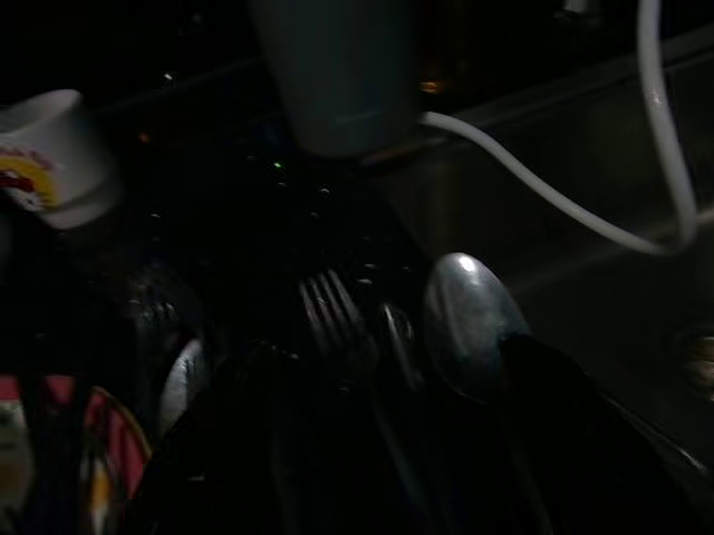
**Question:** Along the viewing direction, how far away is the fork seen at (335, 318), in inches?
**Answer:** The fork seen at (335, 318) sits 8.9 in from the camera.

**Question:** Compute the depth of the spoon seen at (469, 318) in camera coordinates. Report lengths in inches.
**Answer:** The z-distance from the camera to the spoon seen at (469, 318) is 7.3 in.

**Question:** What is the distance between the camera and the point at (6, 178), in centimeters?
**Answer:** The point at (6, 178) lies at roughly 31.6 cm from the camera.

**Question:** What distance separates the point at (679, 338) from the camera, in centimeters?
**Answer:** The point at (679, 338) sits 42.2 cm from the camera.

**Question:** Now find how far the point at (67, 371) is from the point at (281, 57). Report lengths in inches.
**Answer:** Straight-line distance, the point at (281, 57) to the point at (67, 371): 9.0 in.

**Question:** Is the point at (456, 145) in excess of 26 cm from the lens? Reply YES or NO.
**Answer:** YES.

